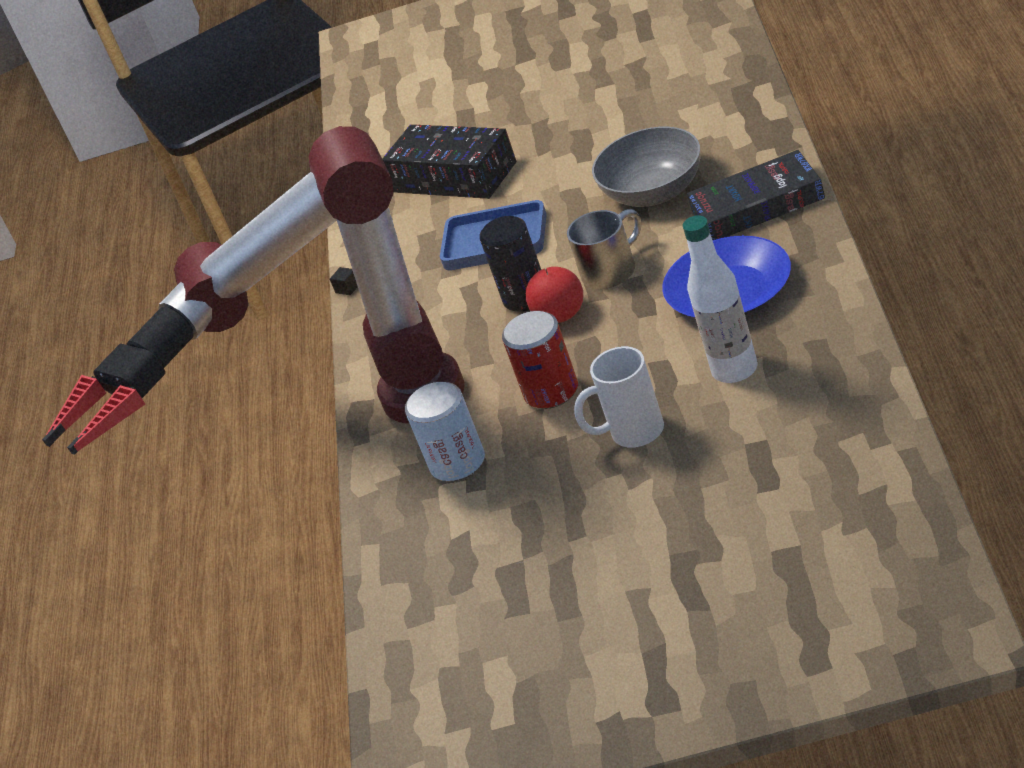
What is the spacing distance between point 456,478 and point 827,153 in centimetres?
186.3

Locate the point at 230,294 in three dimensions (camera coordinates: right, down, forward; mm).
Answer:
(-374, -119, 2614)

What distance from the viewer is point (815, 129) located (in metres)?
4.16

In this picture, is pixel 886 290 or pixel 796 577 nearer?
pixel 796 577

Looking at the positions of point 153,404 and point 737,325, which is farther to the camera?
point 153,404

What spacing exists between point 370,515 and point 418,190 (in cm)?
70.5

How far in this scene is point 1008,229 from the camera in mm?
3731

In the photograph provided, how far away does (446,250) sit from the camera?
9.389 ft

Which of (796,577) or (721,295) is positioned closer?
(796,577)

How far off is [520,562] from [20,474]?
77.49 inches

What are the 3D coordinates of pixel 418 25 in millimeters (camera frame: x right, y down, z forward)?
(-163, -625, 3430)

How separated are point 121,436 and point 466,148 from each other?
137.5 centimetres

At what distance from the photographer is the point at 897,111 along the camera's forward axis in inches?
162.53

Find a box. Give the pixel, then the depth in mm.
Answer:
[757,195], 2707 mm

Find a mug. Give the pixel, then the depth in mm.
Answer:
(603,247), 2657 mm

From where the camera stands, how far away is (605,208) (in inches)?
112.08

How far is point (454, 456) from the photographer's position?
2453 millimetres

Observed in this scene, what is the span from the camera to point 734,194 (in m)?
2.72

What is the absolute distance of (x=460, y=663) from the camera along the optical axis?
2240 mm
